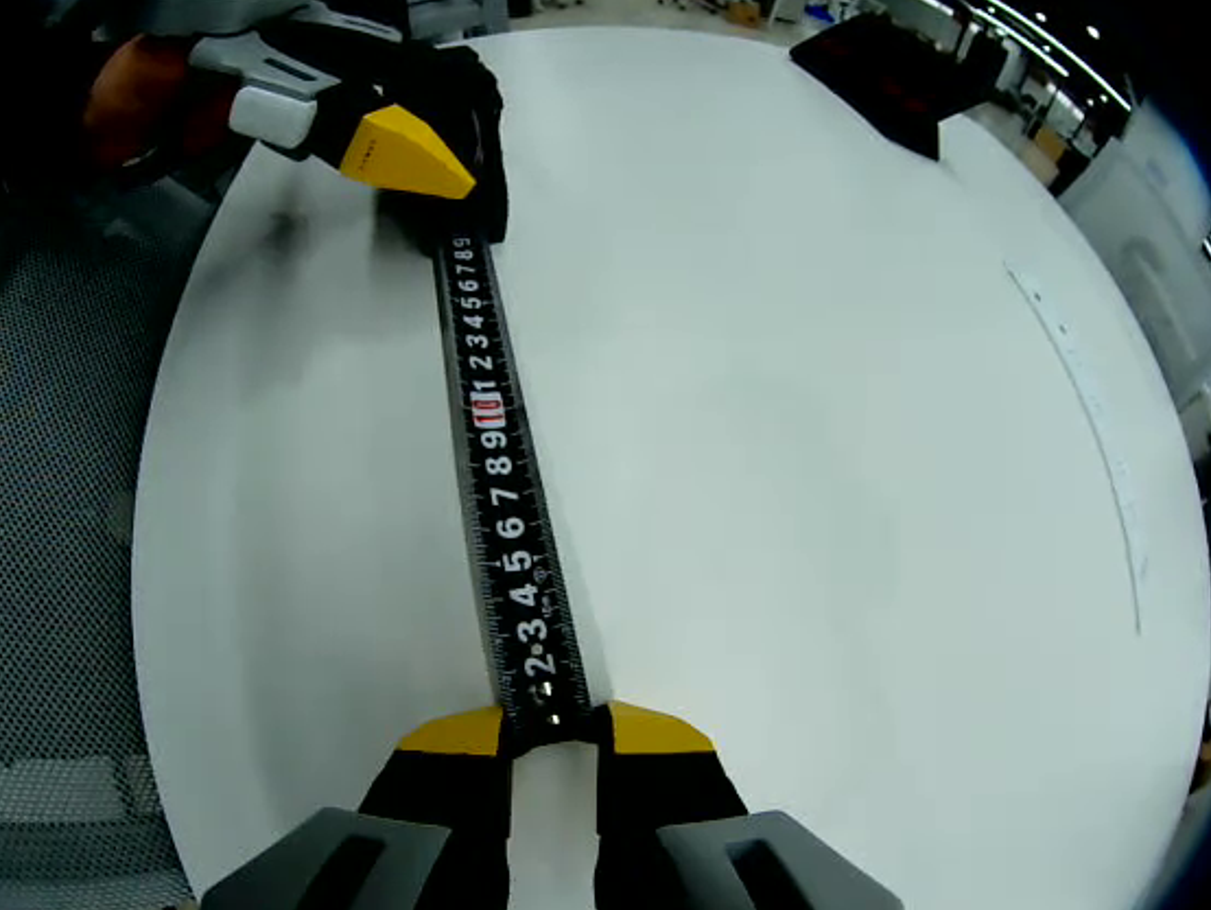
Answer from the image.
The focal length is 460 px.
**Question:** depth from camera for the tape measure at (530, 628)
1) 11.4 centimeters
2) 19.4 centimeters
**Answer:** 1)

**Question:** how wide would u say the tape measure at (530, 628) is
1) 2.3 centimeters
2) 4.7 centimeters
3) 9.5 centimeters
4) 19.5 centimeters
**Answer:** 1)

